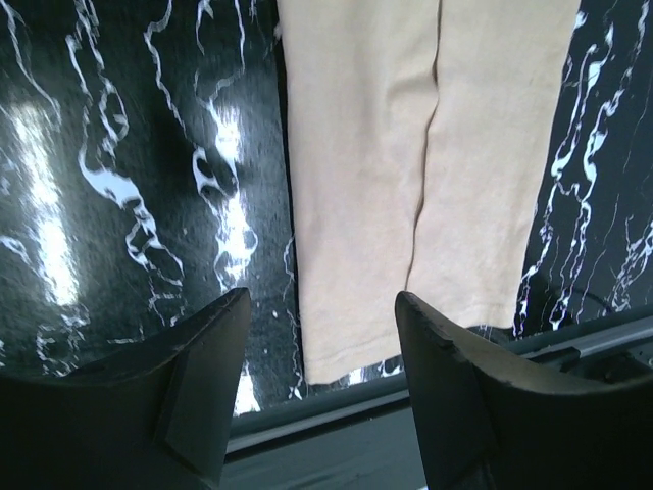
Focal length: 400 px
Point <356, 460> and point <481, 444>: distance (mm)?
That's roughly 337mm.

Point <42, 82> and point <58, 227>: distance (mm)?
That's roughly 70mm.

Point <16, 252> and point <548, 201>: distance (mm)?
That's roughly 390mm.

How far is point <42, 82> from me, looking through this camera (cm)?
Around 18.1cm.

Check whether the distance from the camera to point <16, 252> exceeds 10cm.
yes

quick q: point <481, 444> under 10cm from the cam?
yes

